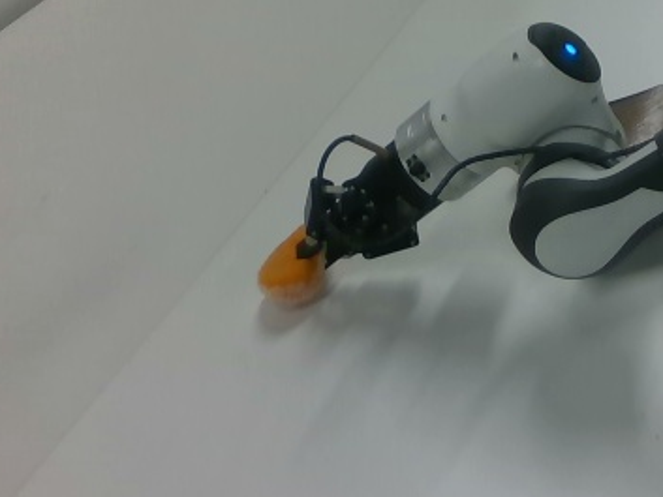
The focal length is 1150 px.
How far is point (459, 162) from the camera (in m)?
0.989
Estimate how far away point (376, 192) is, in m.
1.042
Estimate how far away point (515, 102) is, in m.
0.942
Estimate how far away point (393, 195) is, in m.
1.035
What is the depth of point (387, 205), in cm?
104.2
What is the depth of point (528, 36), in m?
0.940
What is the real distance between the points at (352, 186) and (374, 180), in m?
0.031
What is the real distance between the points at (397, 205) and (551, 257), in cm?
17.1
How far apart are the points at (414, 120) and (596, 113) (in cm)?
16.0
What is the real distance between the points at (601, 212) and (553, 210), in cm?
3.9
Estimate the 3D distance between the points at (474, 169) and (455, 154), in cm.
2.3
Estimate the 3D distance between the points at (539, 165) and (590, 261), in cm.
9.3
